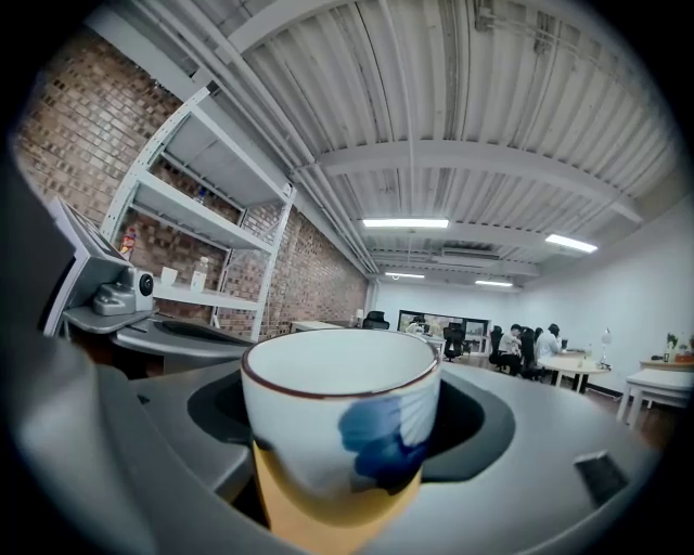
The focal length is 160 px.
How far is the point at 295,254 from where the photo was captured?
2.12m

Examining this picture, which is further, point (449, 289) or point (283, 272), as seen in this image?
point (449, 289)

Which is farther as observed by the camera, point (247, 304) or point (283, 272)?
point (283, 272)

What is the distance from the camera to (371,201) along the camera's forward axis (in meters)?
2.45

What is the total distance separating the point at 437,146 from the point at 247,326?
2.61 metres

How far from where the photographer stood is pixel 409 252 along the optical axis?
10.954 ft

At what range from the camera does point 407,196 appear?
2.18 metres

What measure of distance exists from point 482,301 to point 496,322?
72.5 centimetres

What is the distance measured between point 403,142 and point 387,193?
893 mm

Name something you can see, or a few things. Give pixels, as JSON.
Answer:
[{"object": "cup", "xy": [342, 417]}]

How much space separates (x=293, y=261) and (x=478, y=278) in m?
4.59

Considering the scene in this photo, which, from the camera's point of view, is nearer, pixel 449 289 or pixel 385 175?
pixel 385 175

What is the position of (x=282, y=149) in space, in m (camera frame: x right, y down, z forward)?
(-0.646, -1.301, 1.348)

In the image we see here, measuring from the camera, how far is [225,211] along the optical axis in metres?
1.17

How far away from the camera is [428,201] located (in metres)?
2.15

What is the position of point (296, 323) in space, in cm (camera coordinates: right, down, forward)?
(-68.2, 63.8, 215.0)

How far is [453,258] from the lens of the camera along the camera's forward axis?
3.10 meters

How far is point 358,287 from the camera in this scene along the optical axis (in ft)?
15.62
